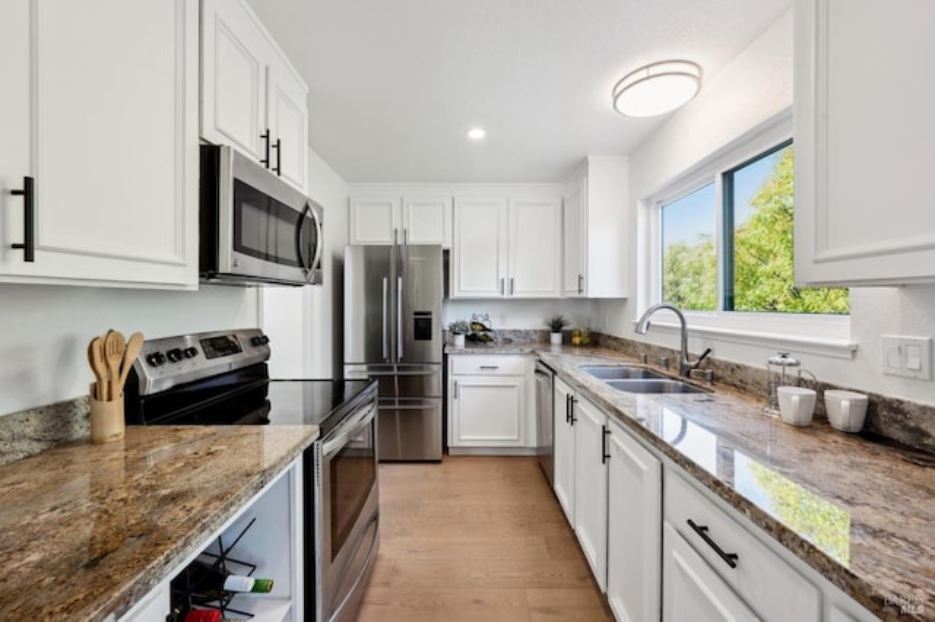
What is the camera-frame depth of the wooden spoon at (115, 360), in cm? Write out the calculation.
Edges: (113, 329), (113, 399)
Physical size across the view ≈ 18.2 cm
Apparent size = 399 − 329 = 70 px
Focal length ≈ 390 px
Depth = focal length × physical size / apparent size = 390 × 18.2 / 70 = 101.4 cm
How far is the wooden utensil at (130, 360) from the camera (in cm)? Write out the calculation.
Edges: (138, 331), (119, 388)
Physical size across the view ≈ 16.4 cm
Apparent size = √((138 − 119)² + (388 − 331)²) = 60 px
Depth = focal length × physical size / apparent size = 390 × 16.4 / 60 = 106.6 cm
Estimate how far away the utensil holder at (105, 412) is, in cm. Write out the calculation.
Edges: (97, 382), (97, 443)
Physical size across the view ≈ 15.6 cm
Apparent size = 443 − 382 = 61 px
Depth = focal length × physical size / apparent size = 390 × 15.6 / 61 = 99.7 cm
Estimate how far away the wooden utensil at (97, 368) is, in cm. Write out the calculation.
Edges: (94, 337), (101, 401)
Physical size across the view ≈ 16.1 cm
Apparent size = √((101 − 94)² + (401 − 337)²) = 64 px
Depth = focal length × physical size / apparent size = 390 × 16.1 / 64 = 98.1 cm
